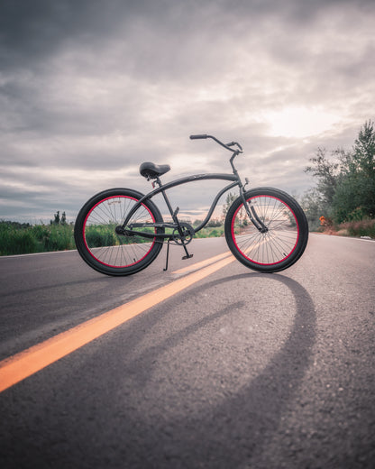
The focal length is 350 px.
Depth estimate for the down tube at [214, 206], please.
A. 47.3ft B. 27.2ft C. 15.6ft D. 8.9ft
D
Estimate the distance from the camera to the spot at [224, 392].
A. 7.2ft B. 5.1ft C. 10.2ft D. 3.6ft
D
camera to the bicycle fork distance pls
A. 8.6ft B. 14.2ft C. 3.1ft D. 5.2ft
A
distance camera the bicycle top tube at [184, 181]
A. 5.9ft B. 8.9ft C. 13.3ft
B
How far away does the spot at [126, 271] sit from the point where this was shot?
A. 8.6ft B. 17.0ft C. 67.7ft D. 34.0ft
A
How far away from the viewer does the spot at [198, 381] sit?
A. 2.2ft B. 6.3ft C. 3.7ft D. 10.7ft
C
